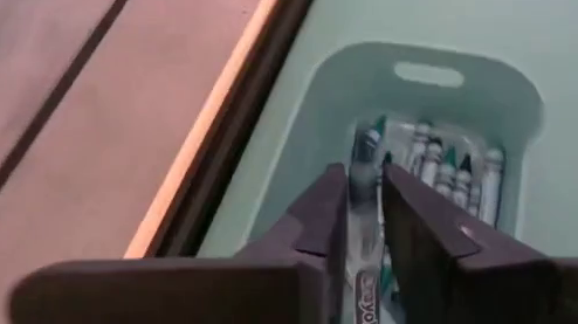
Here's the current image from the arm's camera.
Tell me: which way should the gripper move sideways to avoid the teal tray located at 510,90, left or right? left
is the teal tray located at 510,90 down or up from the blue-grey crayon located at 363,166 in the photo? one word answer up
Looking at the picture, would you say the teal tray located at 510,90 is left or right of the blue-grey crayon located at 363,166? right
